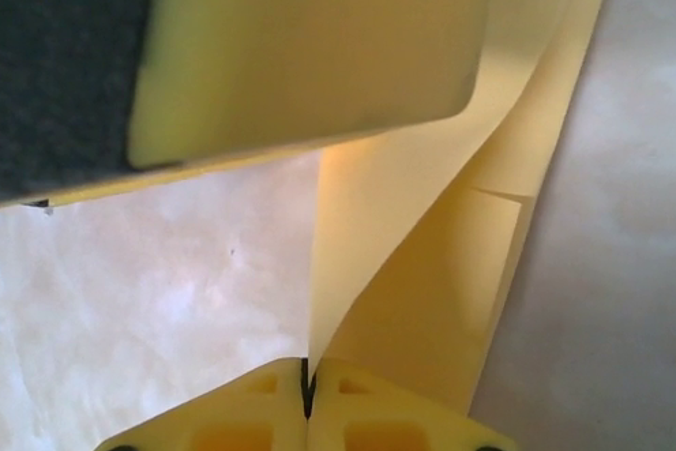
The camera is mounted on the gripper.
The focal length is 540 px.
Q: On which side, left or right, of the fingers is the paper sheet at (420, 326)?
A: right
